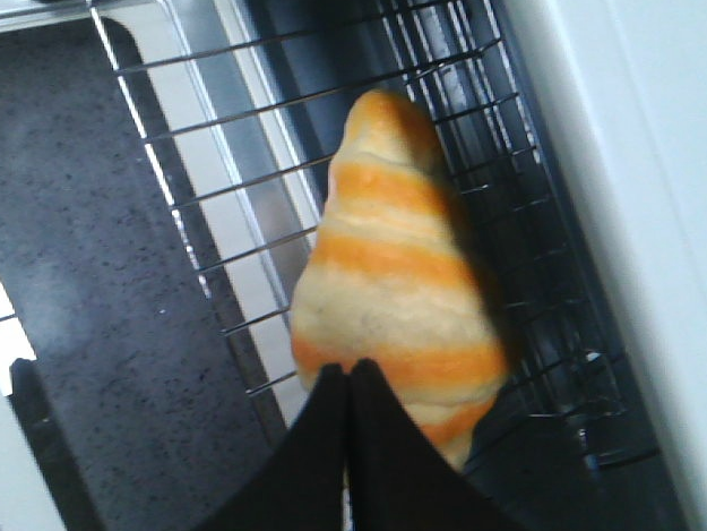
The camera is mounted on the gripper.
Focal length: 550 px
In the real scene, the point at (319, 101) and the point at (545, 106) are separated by 15.8 centimetres, point to point.
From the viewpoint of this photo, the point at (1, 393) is 20.9 centimetres away.
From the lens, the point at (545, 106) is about 9.4 centimetres away.
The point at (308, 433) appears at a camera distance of 8.6 centimetres.
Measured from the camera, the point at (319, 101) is 23.9 centimetres away.
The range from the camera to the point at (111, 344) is 23.4 centimetres.
